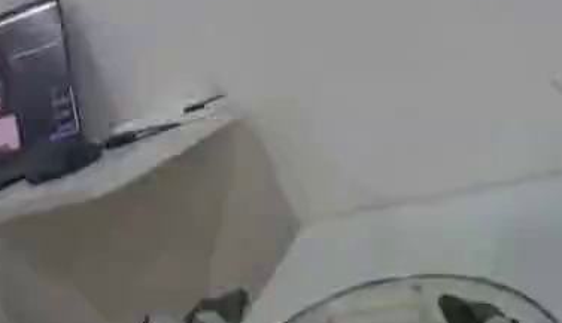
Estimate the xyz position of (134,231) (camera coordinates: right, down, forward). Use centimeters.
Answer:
(-24.8, 12.1, 86.3)

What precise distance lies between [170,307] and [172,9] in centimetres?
51.7

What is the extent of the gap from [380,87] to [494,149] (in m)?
0.189

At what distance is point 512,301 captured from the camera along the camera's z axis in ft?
1.402

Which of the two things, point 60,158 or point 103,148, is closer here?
point 60,158

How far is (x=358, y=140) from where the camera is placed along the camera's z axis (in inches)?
29.89

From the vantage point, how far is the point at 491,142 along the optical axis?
688mm

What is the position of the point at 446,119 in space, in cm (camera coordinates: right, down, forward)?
(24.2, -6.1, 70.4)

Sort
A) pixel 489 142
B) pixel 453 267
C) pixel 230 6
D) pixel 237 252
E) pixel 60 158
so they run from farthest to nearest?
pixel 237 252 → pixel 230 6 → pixel 489 142 → pixel 60 158 → pixel 453 267

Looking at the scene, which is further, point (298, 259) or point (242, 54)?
point (242, 54)

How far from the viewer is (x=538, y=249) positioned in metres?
0.501

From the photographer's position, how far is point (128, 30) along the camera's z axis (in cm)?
85.7

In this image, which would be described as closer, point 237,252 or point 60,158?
point 60,158

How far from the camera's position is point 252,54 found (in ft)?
2.585

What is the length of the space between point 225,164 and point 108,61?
0.902 ft

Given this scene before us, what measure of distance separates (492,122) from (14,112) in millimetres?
804

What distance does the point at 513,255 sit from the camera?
50.8cm

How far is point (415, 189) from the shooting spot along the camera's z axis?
0.741 m

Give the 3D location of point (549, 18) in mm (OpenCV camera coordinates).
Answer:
(353, -188, 624)

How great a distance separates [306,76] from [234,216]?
0.274m

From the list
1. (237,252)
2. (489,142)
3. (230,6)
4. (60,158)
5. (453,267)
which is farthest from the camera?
(237,252)

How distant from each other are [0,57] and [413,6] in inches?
28.38

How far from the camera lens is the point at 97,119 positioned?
36.32 inches
